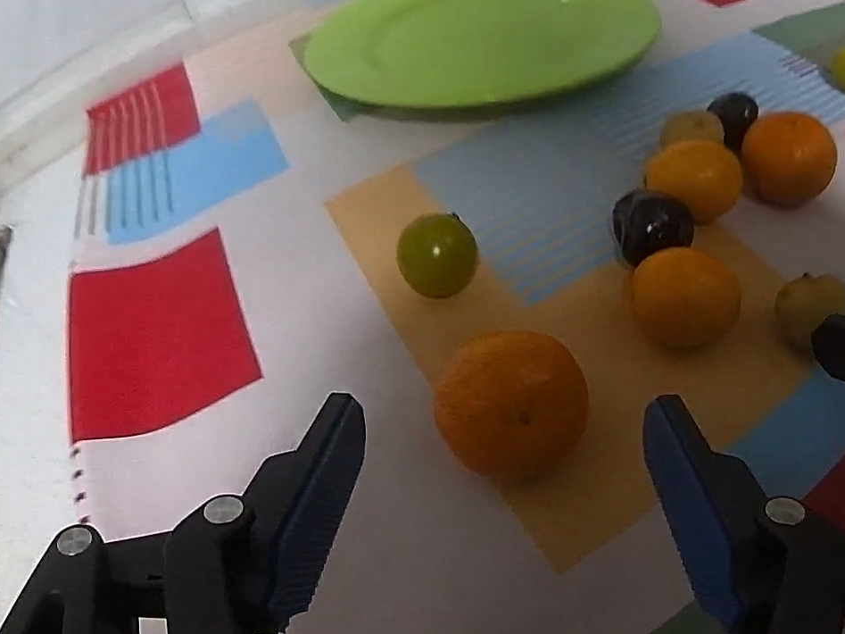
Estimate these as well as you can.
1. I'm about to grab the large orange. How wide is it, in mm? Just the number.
40
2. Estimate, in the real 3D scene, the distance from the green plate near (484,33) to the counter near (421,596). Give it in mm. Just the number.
308
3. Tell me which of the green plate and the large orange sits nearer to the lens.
large orange
